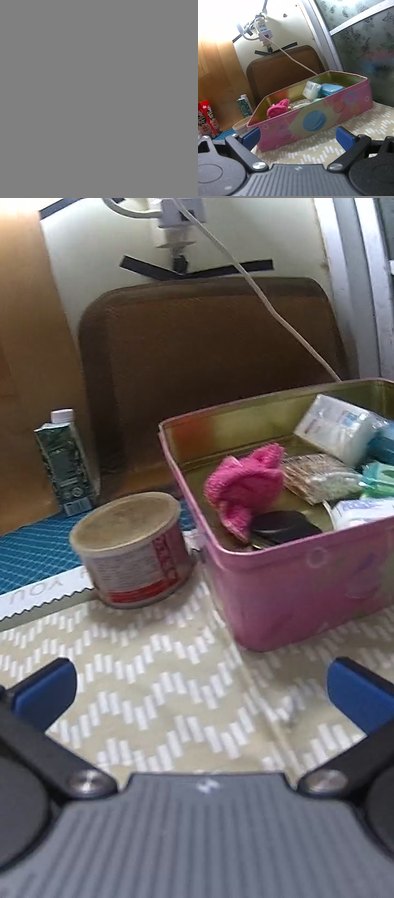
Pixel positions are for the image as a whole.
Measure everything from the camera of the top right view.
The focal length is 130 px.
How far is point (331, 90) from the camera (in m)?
0.39
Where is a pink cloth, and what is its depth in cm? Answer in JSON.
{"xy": [277, 109], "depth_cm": 39.7}
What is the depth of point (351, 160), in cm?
6.1
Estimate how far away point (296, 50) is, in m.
0.61
